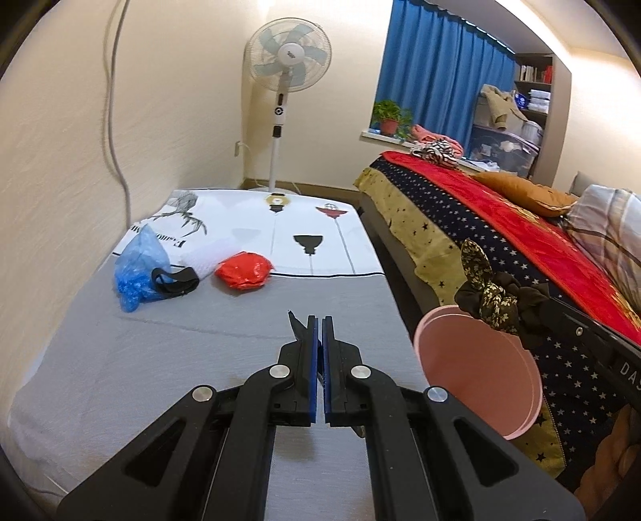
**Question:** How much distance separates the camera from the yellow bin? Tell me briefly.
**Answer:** I don't see a yellow bin.

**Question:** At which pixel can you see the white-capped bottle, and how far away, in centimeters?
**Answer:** No white-capped bottle in view, so I can't say.

